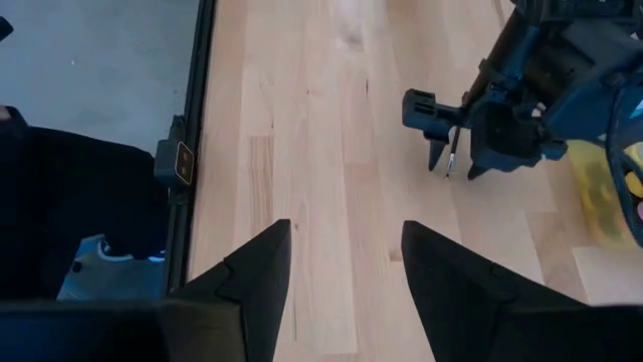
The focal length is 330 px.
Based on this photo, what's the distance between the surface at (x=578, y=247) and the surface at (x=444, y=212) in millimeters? 173
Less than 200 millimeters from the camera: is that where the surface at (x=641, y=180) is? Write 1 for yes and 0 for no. 0
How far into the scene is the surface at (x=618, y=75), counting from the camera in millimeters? 225
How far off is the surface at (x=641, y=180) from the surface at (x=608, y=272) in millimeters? 118
